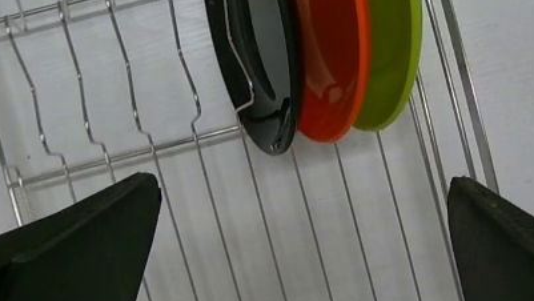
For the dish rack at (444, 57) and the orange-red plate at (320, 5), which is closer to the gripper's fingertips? The orange-red plate.
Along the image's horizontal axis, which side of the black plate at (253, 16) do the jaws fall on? Right.
